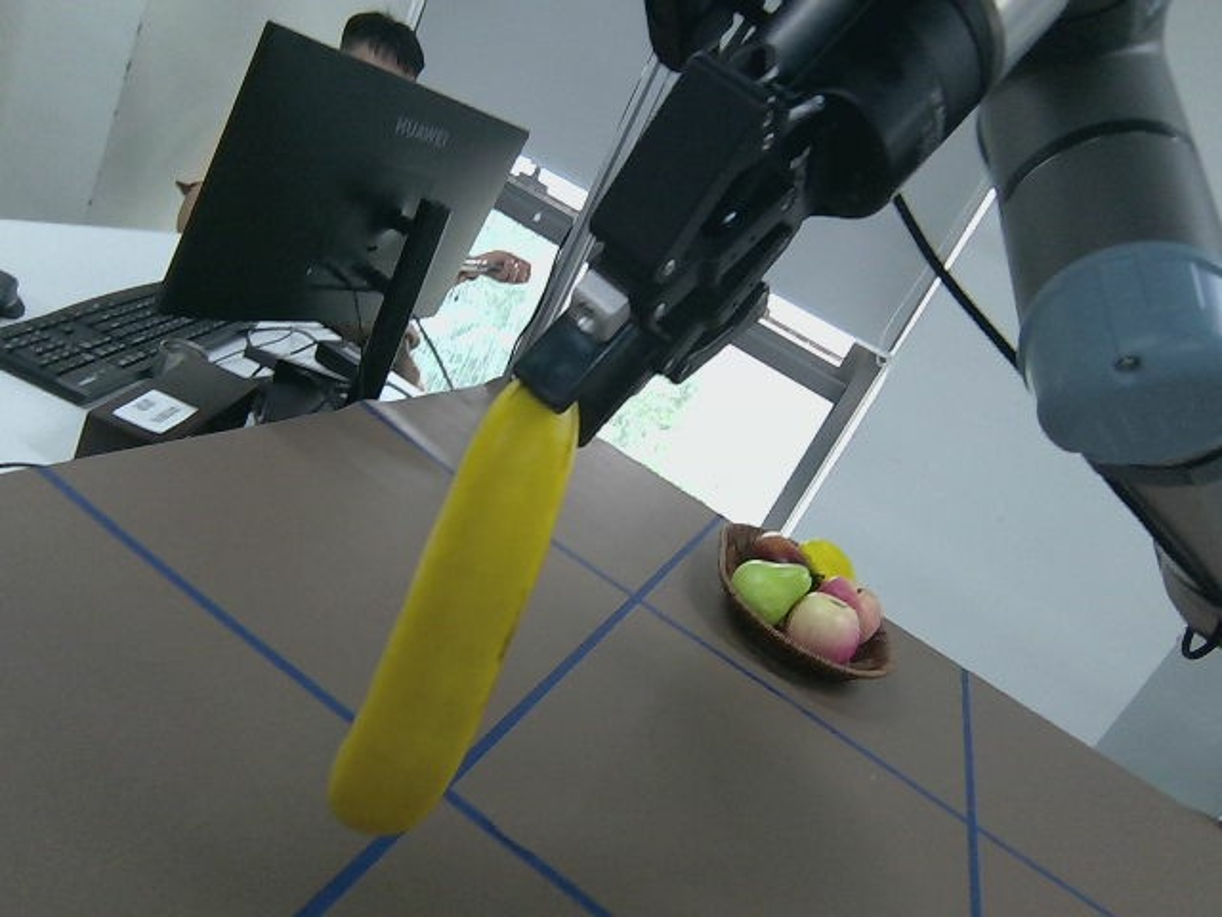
Is the 9 centimeters opening of the gripper wide enough for the green pear seen at (770, 587)? Answer yes or no. Yes
Measured from the camera's view, what's the offset of the wicker basket seen at (871, 663) from the green pear seen at (770, 587) in left/right, up/down and forward/back? Measure in cm. 11.1 centimeters right, then 8.4 centimeters down, then 0.8 centimeters forward
